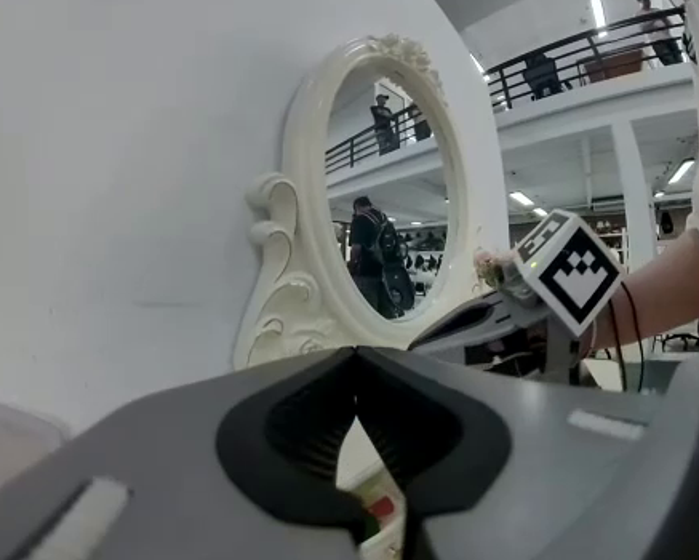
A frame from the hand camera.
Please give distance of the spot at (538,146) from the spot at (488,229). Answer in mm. It's about 2832 millimeters.
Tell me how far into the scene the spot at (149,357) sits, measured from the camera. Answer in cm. It's roughly 25 centimeters from the lens.
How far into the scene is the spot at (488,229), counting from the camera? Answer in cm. About 73 centimeters.
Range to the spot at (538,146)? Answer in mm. That's 2243 millimeters.
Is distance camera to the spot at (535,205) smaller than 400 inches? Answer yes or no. yes
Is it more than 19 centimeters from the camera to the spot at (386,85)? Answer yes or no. yes
